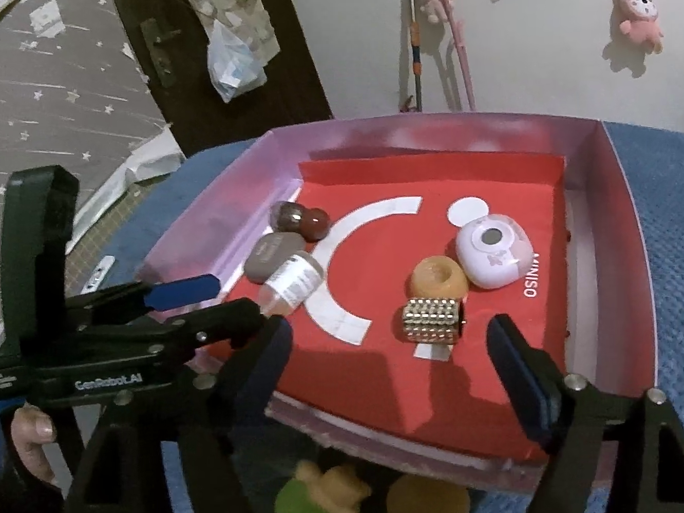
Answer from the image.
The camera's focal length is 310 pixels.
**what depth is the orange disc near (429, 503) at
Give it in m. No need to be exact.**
0.10 meters

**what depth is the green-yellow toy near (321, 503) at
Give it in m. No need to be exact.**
0.10 meters

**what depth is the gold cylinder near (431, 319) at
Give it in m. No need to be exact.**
0.16 meters

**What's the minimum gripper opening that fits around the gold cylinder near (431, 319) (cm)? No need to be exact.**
3 centimeters

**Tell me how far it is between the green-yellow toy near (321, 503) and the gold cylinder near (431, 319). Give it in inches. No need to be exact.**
4 inches

